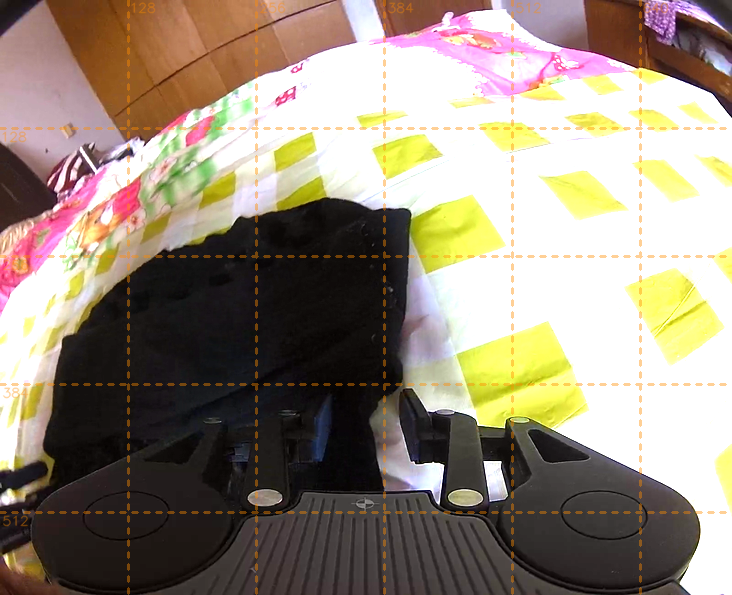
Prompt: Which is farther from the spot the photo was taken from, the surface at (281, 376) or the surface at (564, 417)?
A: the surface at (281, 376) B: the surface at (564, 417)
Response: A

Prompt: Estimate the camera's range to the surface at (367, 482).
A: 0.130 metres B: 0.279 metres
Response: A

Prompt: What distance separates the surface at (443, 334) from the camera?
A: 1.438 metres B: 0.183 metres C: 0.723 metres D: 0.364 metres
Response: B

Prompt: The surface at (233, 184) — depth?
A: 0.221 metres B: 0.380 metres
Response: B

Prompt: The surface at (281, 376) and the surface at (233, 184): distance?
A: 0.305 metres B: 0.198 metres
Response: A

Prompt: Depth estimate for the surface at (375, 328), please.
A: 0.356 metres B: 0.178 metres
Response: B

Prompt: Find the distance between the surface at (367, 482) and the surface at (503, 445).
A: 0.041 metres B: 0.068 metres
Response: B

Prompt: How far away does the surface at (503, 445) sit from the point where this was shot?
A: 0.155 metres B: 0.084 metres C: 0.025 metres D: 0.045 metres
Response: B

